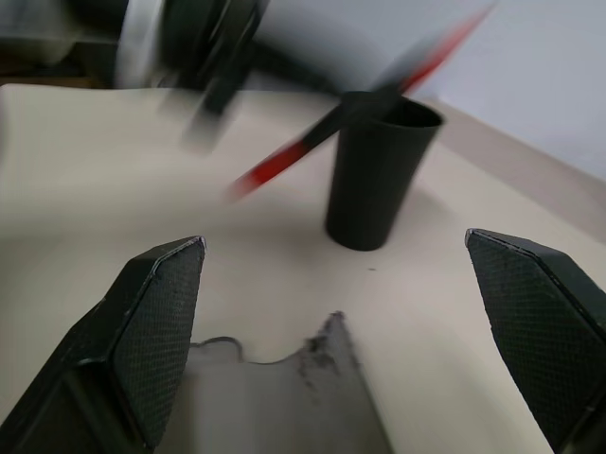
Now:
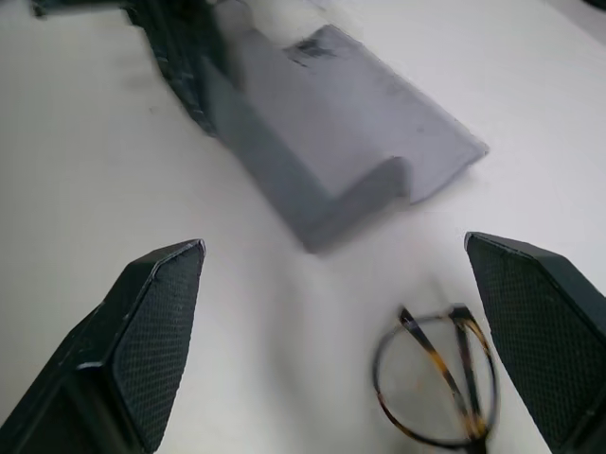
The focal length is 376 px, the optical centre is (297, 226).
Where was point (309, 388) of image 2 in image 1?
out of view
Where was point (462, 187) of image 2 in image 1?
out of view
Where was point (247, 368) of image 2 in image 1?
out of view
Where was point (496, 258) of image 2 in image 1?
on the gripper
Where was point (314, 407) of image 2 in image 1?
out of view
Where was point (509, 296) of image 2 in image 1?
on the gripper
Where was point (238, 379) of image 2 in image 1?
out of view
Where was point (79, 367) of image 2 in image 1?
on the gripper
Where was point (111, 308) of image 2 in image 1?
on the gripper
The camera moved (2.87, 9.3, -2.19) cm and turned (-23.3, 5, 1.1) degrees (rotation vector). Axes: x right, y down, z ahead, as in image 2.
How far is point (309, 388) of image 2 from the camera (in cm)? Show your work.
Match in image 1: out of view, so can't triangulate
Depth ≈ 15.1 cm
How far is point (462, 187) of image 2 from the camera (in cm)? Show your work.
Match in image 1: out of view, so can't triangulate
Depth ≈ 22.2 cm
